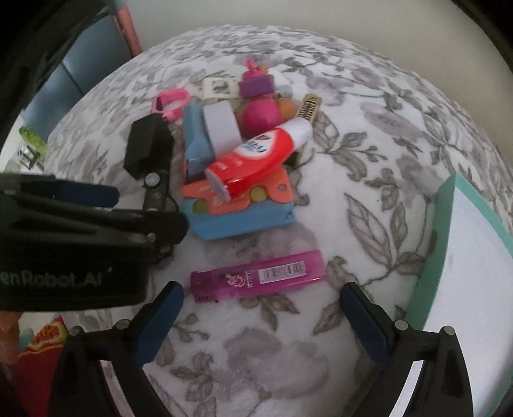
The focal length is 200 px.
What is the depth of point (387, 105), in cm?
16.9
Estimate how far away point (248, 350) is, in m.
0.10
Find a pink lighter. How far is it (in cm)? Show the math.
Pixel: (292, 271)
Edge pixels: (255, 261), (261, 294)
Size in the image = √((261 - 255)² + (294 - 261)²) = 34 px
Real size ≈ 1.9 cm
Depth = focal length · real size / size in the image = 200 · 1.9 / 34 = 11.2 cm
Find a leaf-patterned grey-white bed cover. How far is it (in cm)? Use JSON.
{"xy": [391, 138], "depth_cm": 15.1}
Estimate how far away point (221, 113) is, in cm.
11.3
